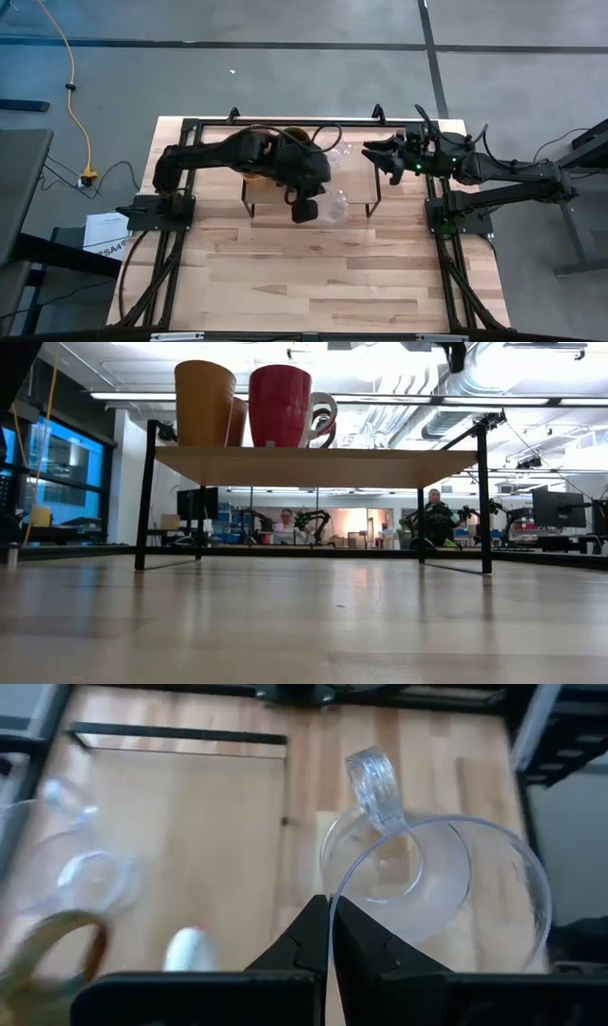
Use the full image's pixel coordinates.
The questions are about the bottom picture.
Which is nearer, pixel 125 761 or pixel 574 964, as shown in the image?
pixel 574 964

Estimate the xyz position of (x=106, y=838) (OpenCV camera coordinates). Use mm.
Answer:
(-277, -26, 422)

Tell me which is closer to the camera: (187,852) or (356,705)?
(187,852)

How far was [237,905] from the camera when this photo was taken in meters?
0.40

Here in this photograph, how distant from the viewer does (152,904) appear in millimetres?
399

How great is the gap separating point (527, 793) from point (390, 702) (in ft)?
0.86

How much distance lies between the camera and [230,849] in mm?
426

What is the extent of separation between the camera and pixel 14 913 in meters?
0.38

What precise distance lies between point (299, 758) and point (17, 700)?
1.476 feet

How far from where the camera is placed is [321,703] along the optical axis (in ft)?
1.65

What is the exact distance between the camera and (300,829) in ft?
1.46

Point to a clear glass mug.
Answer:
(447, 878)

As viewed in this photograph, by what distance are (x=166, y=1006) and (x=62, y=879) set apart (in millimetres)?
478

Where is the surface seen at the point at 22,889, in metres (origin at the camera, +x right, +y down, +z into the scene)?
(-0.365, 0.042, 0.393)

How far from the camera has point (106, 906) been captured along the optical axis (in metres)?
0.39

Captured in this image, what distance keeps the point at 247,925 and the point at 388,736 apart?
36.9 cm

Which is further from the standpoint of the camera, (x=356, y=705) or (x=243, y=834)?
(x=356, y=705)

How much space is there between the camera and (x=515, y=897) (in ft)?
1.38
